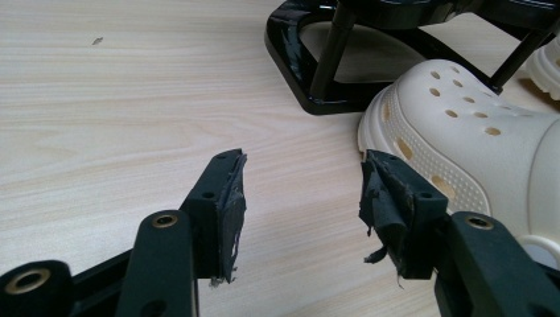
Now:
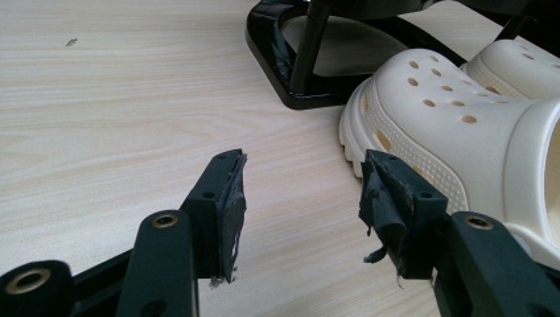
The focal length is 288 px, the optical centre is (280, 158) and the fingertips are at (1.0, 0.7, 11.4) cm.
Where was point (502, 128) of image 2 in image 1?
[528, 141]
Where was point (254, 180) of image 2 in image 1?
[275, 182]
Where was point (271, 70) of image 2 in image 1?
[290, 75]
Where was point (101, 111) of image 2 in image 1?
[126, 109]
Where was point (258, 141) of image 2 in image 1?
[278, 145]
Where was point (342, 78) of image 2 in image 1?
[362, 85]
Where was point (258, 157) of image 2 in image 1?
[278, 160]
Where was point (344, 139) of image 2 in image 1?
[362, 145]
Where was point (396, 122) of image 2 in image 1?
[418, 131]
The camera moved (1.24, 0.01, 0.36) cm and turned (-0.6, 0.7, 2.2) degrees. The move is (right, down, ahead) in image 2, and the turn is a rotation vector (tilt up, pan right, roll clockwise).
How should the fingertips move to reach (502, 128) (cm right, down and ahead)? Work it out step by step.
In image 1: (528, 141)
Lens distortion: small
Without the rotation = (528, 141) rotated by (0.6, -0.7, -2.2) degrees = (521, 129)
Shift in x = 521 - 502 = 19 px
Pixels from centre = 521 - 280 = 241 px
Depth = (focal length * move right - pixels from centre * move ahead) / shift = (288 * 1.24 - 241 * 0.36) / 19 = (357.12 - 86.76) / 19 = 270.36 / 19 = 14.2 cm
Right of the camera ~ 11.1 cm
Down from the camera ~ -1.5 cm
From the fingertips = (right, down, depth) - fingertips = (11.1, -1.5, 14.2) - (1.0, 0.7, 11.4) = (10.1, -2.2, 2.8) cm
Would the fingertips close on that exact spot? no
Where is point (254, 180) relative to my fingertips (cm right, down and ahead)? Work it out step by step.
In image 1: (275, 182)
Lens distortion: small
Without the rotation = (275, 182) rotated by (0.6, -0.7, -2.2) degrees = (272, 179)
Shift in x = 272 - 254 = 18 px
Pixels from centre = 272 - 280 = -8 px
Depth = (focal length * move right - pixels from centre * move ahead) / shift = (288 * 1.24 - (-8) * 0.36) / 18 = (357.12 - (-2.88)) / 18 = 360 / 18 = 20.0 cm
Right of the camera = (x - centre x) * depth / focal length = (254 - 280) * 20.0 / 288 = -1.8 cm
Down from the camera = (y - centre y) * depth / focal length = (180 - 158) * 20.0 / 288 = 1.5 cm
From the fingertips = (right, down, depth) - fingertips = (-1.8, 1.5, 20.0) - (1.0, 0.7, 11.4) = (-2.8, 0.8, 8.6) cm
Would the fingertips close on that exact spot? no
